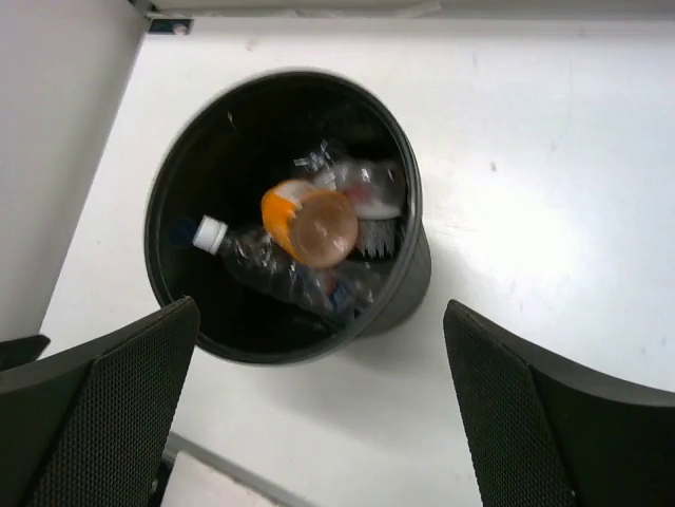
how far is it the spot at pixel x=422, y=290 to the spot at pixel x=634, y=306
Use m. Roughly is fine. Tell me briefly. About 0.23 metres apart.
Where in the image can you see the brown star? I can't find the brown star in this picture.
Estimate how far from the lens the white cap is. Use m. Roughly is fine. Tell me briefly. The camera is 0.39 metres from the white cap.
